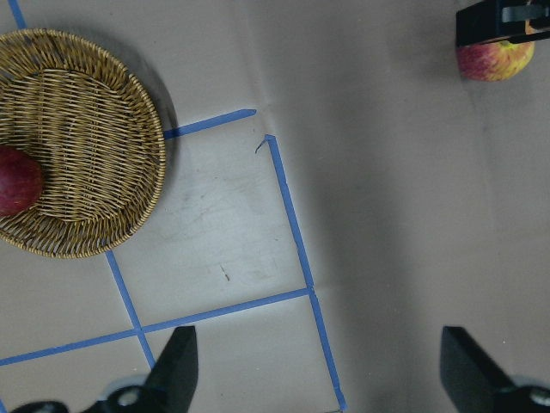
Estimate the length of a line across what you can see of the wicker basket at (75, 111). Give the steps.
Real size ~ 24.3 cm
Opposite edges: (82, 39), (82, 256)
Apparent size = 256 - 39 = 217 px
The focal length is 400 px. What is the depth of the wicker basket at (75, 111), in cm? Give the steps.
Depth = focal length * real size / apparent size = 400 * 24.3 / 217 = 44.8 cm
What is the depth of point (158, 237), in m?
0.505
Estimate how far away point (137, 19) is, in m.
0.446
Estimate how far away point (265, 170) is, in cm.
48.3
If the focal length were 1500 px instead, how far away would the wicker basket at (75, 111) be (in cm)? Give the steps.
Depth = focal length * real size / apparent size = 1500 * 24.3 / 217 = 168.0 cm
